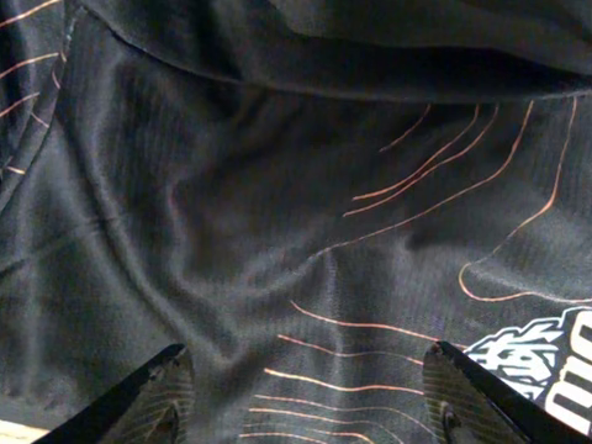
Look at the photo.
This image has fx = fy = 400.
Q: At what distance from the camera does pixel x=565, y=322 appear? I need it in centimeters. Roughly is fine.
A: about 12 cm
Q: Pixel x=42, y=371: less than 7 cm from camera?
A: no
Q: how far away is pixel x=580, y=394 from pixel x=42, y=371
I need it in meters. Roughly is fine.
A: about 0.18 m
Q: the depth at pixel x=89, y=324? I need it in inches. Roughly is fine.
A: about 5 in
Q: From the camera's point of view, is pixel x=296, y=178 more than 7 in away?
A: no
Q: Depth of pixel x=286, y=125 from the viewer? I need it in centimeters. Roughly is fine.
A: about 11 cm
